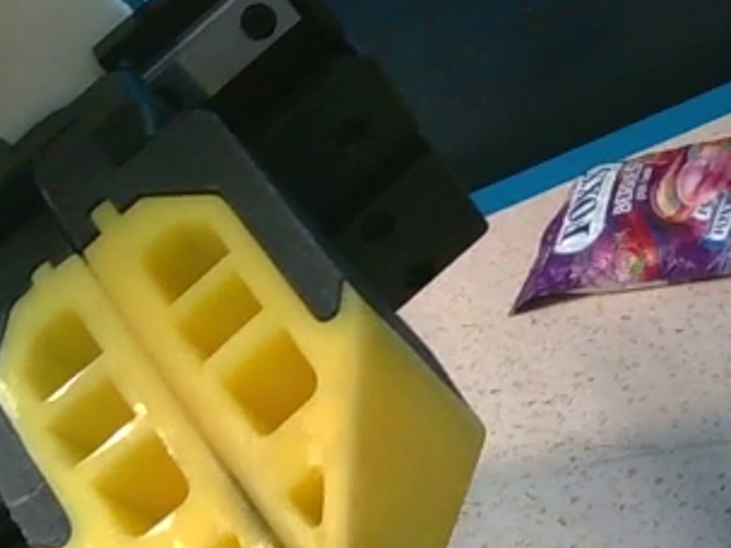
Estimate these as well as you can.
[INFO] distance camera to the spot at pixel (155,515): 119 mm
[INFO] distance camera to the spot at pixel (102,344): 125 mm
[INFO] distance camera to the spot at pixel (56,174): 142 mm
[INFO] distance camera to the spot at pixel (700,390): 412 mm
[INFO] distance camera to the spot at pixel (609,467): 395 mm
